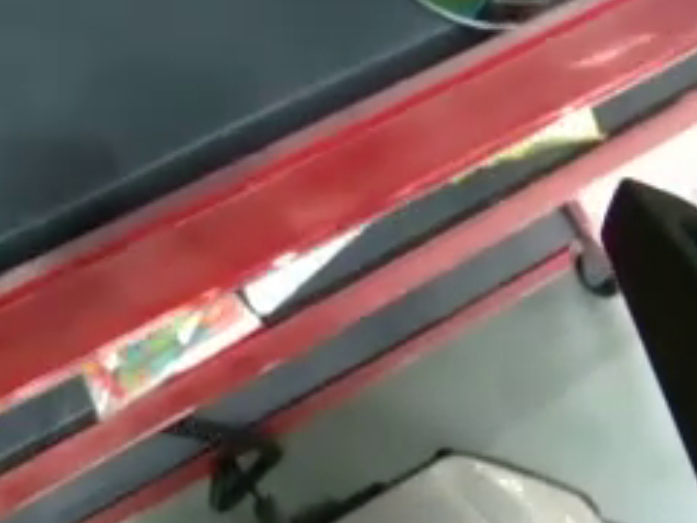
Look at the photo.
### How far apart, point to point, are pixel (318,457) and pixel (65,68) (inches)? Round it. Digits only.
39

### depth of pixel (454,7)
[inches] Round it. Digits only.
10

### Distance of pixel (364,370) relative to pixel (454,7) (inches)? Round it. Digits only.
36

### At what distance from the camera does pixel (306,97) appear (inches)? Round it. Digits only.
10

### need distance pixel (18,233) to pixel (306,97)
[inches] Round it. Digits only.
3

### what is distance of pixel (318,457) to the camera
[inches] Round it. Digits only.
47

